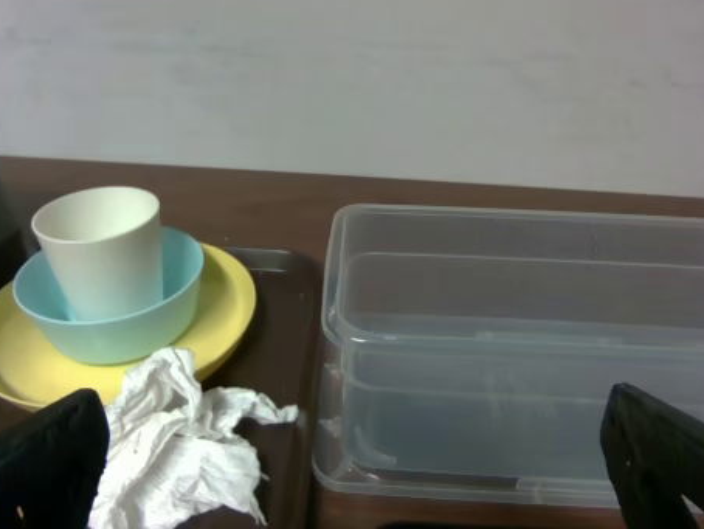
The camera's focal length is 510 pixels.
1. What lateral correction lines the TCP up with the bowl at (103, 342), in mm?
left: 145 mm
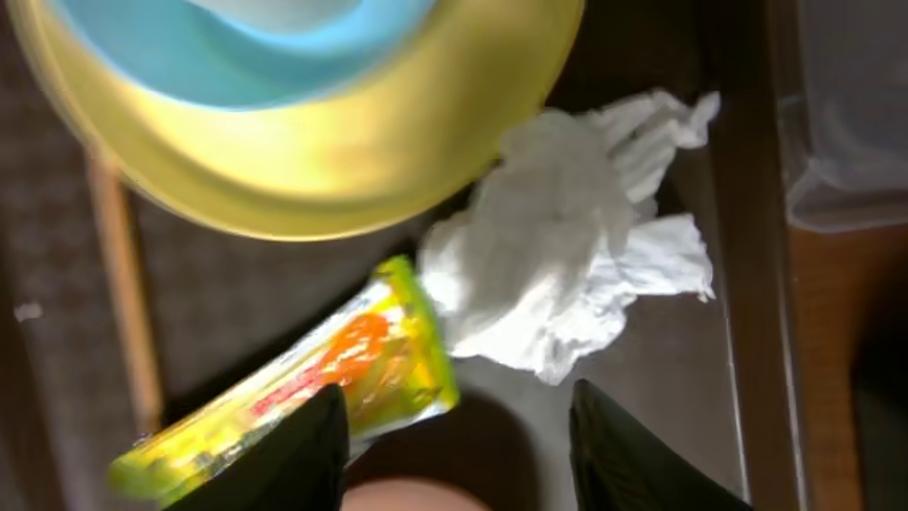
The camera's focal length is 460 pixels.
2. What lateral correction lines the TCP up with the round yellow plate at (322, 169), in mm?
left: 46 mm
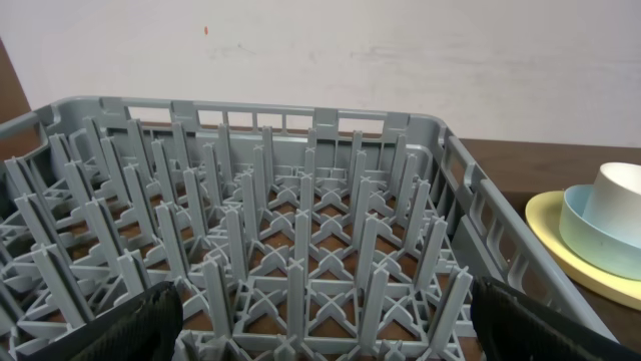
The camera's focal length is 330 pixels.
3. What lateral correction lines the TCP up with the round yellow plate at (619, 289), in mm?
right: 270 mm
